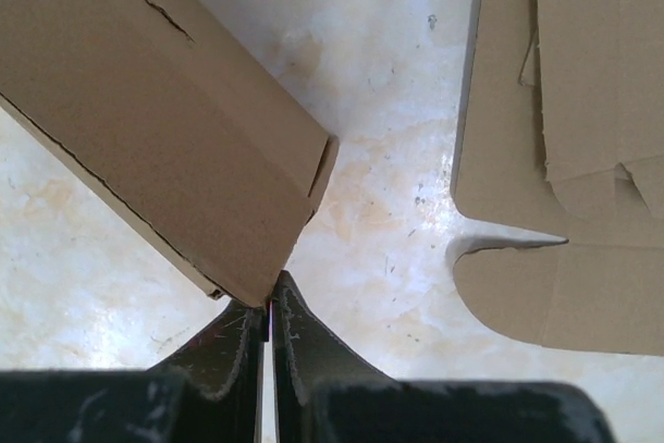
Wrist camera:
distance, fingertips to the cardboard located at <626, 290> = 0.195 m
